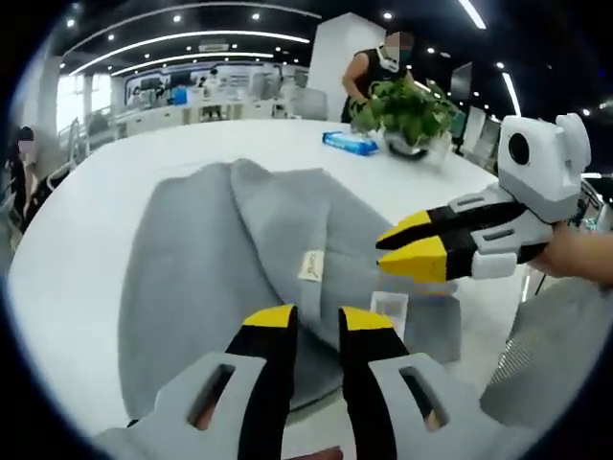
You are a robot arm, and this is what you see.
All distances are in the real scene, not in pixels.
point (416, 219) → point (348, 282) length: 7.8 cm
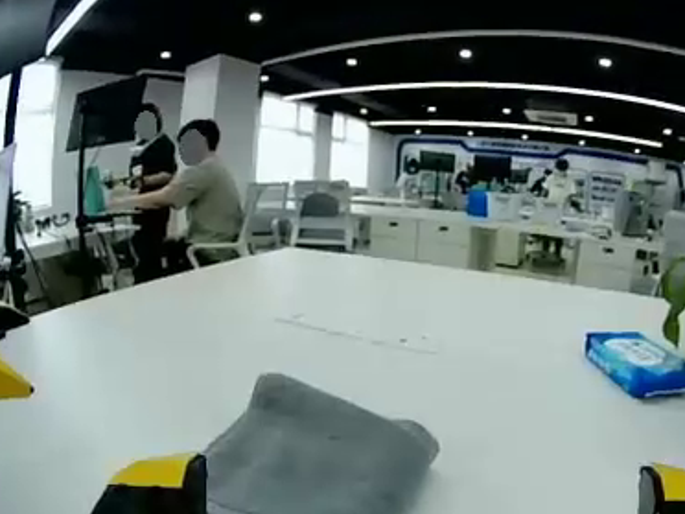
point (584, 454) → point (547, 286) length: 71.7 cm
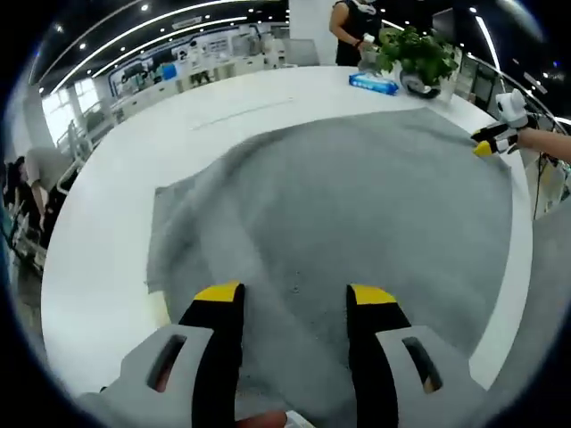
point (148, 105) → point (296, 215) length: 233.9 cm
